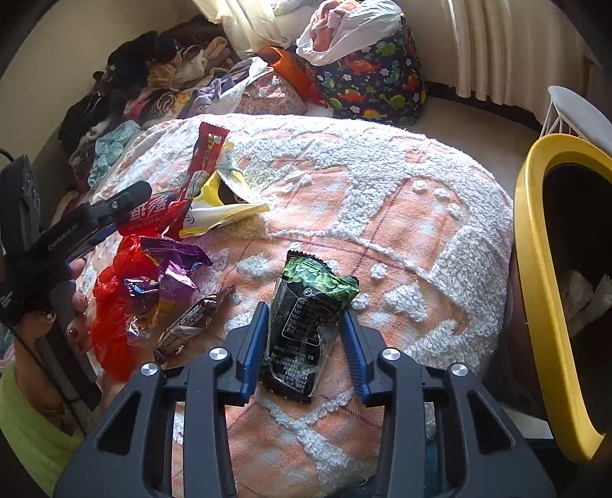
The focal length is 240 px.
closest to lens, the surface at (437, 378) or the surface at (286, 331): the surface at (437, 378)
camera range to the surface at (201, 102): 94.8 centimeters
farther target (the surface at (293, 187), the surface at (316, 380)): the surface at (293, 187)
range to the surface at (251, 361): 7.8 centimeters
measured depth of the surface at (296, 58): 105.4 centimeters
